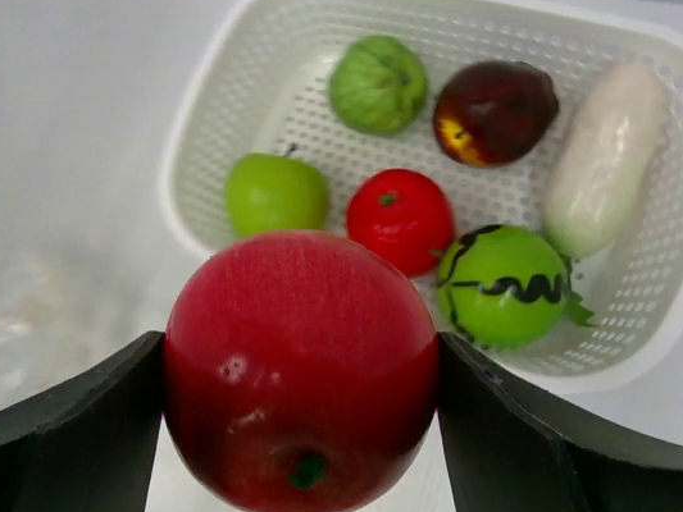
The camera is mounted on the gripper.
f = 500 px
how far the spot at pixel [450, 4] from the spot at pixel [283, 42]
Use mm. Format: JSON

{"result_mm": 137}

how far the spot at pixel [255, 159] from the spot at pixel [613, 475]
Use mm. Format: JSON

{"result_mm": 333}

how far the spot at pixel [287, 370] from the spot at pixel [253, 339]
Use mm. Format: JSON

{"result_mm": 10}

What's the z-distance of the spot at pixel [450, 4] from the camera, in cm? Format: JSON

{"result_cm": 36.0}

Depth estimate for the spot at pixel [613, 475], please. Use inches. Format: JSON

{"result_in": 2.4}

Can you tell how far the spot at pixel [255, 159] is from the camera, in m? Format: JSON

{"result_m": 0.366}

